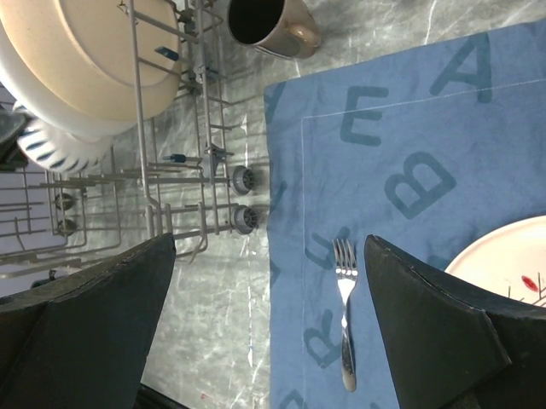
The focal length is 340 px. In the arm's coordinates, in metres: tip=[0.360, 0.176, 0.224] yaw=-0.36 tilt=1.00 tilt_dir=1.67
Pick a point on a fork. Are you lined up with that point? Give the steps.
Fork: at (345, 260)
Where the gripper would land if lowered straight down: (400, 218)
Error right in the image ≈ -0.055 m
Error up in the image ≈ -0.045 m
Image right, in the arm's axes = (cos(yaw), sin(yaw)) = (cos(-0.36), sin(-0.36)) = (0.936, -0.352)
Image up, in the arm's axes = (-sin(yaw), cos(yaw)) = (0.352, 0.936)
Move = error right × image right + error up × image up = -0.055 × (0.936, -0.352) + (-0.045) × (0.352, 0.936) = (-0.067, -0.023) m
Goal = tip + move = (0.360, 0.176) + (-0.067, -0.023) = (0.293, 0.153) m
Distance to move = √((-0.067)² + (-0.023)²) = 0.071 m
Lined up (within 0.02 m)? 0.071 ≥ 0.02, so no
